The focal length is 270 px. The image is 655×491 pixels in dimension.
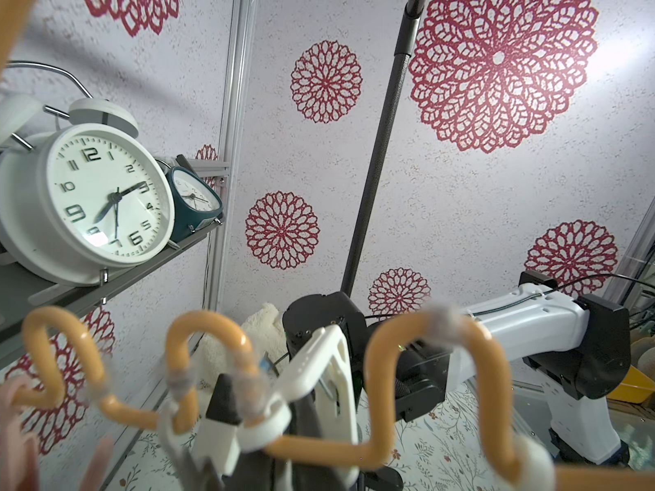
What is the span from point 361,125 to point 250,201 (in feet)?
1.13

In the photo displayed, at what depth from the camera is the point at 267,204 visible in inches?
29.39

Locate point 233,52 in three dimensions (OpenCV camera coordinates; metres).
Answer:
(-0.229, -0.436, 0.629)

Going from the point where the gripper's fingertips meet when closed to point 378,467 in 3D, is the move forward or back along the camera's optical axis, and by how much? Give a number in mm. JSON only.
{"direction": "back", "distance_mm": 30}

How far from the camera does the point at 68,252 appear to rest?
0.528ft

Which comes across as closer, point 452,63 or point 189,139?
point 189,139

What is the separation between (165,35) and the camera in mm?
405

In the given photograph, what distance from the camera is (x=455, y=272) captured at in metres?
0.82

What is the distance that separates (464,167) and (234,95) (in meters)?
0.60

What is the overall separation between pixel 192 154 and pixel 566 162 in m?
0.88

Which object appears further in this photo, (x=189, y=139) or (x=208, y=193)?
(x=189, y=139)

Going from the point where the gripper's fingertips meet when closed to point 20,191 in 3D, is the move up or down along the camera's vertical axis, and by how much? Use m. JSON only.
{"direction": "up", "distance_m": 0.082}

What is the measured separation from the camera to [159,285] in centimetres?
49.9

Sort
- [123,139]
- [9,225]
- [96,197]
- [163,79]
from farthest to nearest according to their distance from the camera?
[163,79]
[123,139]
[96,197]
[9,225]

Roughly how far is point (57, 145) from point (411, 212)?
2.412ft

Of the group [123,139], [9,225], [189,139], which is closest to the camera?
[9,225]

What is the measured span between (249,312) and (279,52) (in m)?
0.67

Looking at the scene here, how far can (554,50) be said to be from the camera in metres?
0.69

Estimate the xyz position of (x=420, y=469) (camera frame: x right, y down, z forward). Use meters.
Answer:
(0.170, 0.393, 0.547)

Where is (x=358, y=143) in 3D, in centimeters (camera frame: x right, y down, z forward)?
(7.3, -24.4, 71.4)

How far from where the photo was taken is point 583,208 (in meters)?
0.79

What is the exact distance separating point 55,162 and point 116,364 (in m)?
0.38

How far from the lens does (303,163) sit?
0.72 meters

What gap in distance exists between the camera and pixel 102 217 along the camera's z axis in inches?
7.22

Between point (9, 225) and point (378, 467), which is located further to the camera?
point (9, 225)

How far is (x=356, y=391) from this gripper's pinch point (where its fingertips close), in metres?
0.17

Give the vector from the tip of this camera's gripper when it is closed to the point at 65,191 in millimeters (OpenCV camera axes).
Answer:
(-165, -84, 69)
